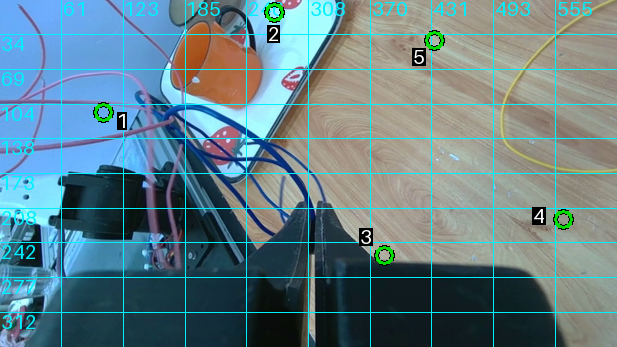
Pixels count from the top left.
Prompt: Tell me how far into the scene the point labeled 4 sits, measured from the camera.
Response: Roughly 21.3 centimeters from the viewpoint.

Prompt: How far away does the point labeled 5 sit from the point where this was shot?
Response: It's about 29.8 centimeters away.

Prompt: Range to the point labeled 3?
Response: Depth: 28.8 centimeters.

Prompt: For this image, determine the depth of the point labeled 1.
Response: The point labeled 1 sits about 66.7 centimeters away.

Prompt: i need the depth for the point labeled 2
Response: Depth: 45.8 centimeters.

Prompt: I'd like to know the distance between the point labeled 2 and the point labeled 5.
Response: Best guess: 24.9 centimeters.

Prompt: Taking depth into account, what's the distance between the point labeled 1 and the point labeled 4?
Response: I'd say 75.0 centimeters.

